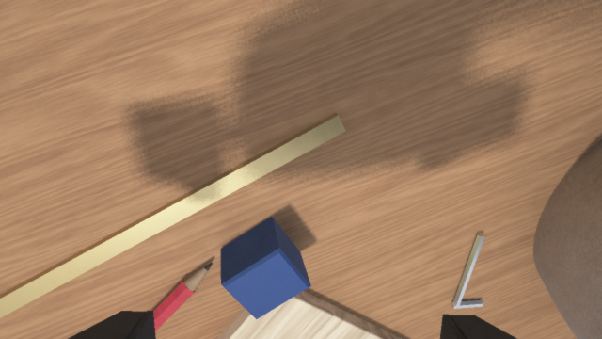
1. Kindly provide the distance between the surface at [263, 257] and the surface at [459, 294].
13.4 centimeters.
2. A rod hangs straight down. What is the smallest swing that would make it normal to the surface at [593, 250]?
75 deg.
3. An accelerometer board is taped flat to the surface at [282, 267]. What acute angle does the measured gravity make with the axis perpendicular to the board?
0 deg.
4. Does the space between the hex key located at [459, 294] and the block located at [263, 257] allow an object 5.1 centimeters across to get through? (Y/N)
Y.
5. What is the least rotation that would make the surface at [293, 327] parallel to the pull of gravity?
90 deg.
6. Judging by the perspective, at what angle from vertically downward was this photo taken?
28 deg.
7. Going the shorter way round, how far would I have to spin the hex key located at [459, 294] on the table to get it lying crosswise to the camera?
84 deg.
